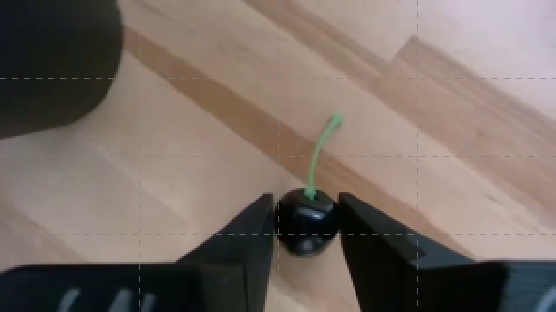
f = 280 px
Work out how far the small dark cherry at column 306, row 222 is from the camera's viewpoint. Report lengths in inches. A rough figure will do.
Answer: 4 inches
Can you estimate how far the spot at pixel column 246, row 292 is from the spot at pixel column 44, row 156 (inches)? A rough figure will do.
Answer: 5 inches
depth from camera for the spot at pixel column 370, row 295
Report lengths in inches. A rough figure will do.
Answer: 3 inches
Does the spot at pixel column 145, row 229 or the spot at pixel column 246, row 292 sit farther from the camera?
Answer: the spot at pixel column 145, row 229
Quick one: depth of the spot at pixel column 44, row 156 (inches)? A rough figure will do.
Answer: 5 inches
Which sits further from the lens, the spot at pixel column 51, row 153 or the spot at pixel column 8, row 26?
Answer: the spot at pixel column 51, row 153
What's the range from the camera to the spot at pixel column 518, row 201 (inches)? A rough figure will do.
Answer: 4 inches
